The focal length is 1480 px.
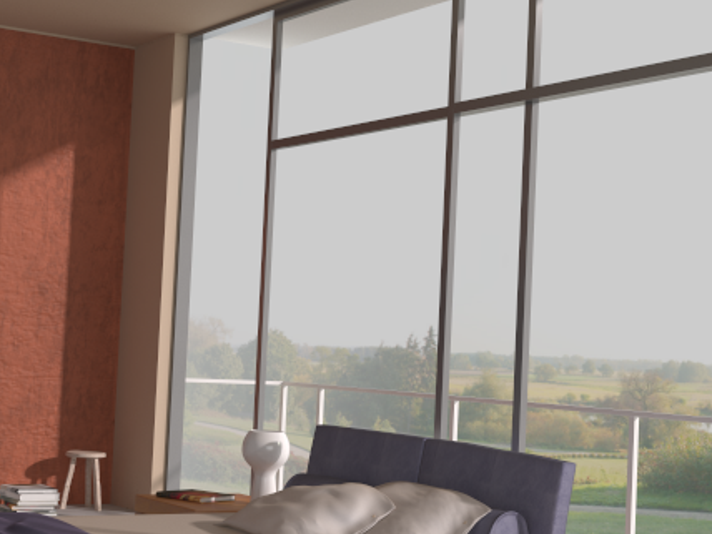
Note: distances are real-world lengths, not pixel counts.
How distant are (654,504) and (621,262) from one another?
4.13 metres

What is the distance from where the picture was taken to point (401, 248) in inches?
1011

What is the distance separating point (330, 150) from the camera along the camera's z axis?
85.0 feet

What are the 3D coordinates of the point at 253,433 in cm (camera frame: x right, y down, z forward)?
(-47, 76, 675)

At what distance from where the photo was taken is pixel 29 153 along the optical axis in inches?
353

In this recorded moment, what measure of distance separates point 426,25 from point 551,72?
91.5 inches

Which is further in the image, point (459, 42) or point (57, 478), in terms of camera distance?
point (57, 478)

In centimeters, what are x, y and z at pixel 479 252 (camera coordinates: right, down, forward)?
(214, -26, 2552)

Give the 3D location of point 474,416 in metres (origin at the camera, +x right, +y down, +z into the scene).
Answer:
(2.04, 2.57, 25.35)

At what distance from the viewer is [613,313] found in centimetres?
2519

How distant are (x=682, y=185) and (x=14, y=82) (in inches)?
708

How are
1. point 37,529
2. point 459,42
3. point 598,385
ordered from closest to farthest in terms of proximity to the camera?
point 37,529 → point 459,42 → point 598,385

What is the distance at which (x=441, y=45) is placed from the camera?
25811mm

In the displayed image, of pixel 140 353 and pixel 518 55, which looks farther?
pixel 518 55

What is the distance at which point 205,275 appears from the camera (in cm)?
2604

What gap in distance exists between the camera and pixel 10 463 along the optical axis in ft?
29.0

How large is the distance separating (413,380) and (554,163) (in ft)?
14.6

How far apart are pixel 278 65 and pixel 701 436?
60.2 ft

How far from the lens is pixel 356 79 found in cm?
2595

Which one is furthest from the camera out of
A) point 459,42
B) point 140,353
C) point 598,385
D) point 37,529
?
point 598,385

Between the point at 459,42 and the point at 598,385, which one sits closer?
the point at 459,42

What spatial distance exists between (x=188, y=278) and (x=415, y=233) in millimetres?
16947

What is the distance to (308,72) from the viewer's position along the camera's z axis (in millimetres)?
26042
